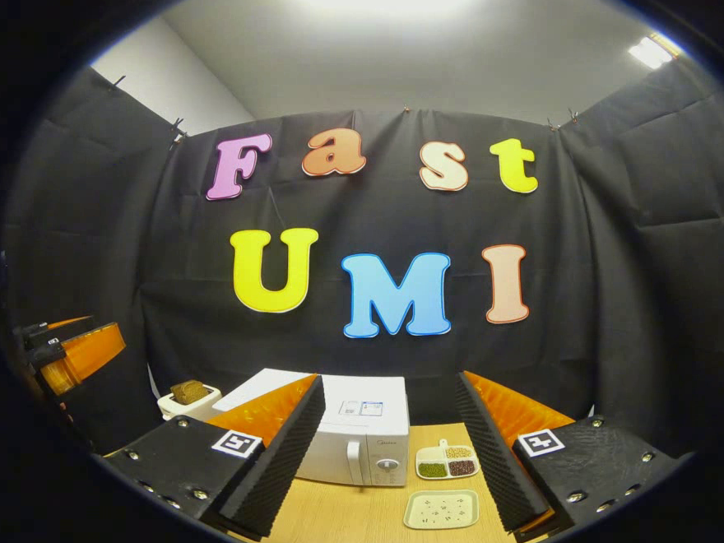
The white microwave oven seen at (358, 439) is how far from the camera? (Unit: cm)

It's roughly 39 centimetres from the lens.

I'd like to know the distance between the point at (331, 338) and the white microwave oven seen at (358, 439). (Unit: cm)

Close to 44 centimetres.

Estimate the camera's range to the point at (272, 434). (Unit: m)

I'd say 0.08 metres.

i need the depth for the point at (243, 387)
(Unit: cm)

Roughly 54 centimetres from the viewpoint.

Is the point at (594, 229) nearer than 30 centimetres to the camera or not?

No.

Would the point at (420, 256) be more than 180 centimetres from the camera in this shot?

No.

